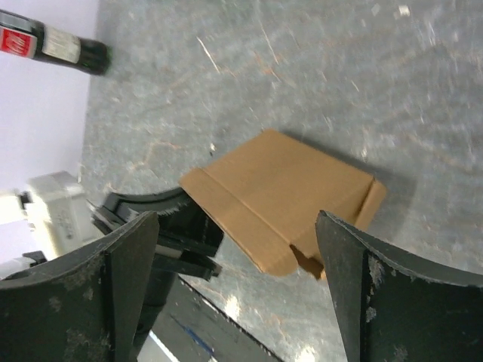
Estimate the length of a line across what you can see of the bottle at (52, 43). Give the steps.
Physical size ≈ 5.7 cm
Edge pixels: (47, 61), (57, 29)
Size in pixels = √((57 − 47)² + (61 − 29)²) = 34 px
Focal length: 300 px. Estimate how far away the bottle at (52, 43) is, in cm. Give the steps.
Depth = focal length × physical size / size in pixels = 300 × 5.7 / 34 = 50.3 cm
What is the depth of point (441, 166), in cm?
22.0
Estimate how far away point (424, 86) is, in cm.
22.7
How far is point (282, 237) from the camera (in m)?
0.19
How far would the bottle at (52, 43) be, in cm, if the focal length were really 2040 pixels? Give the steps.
Depth = focal length × physical size / size in pixels = 2040 × 5.7 / 34 = 342.0 cm
